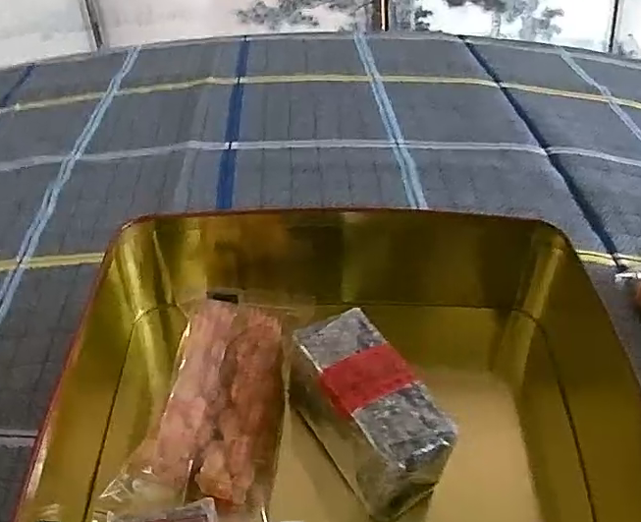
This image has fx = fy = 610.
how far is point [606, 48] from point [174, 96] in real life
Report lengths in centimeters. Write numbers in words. One hundred centimetres.
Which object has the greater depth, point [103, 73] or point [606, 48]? Point [606, 48].
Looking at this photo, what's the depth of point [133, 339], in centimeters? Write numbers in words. Twenty-two centimetres.
